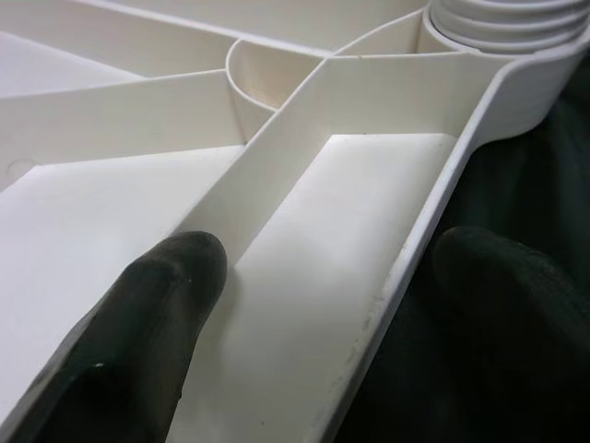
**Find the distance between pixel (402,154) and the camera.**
139 millimetres

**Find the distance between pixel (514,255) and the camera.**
73 millimetres

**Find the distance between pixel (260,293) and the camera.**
116 millimetres

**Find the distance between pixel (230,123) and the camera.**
151 millimetres

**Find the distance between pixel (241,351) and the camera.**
104 millimetres

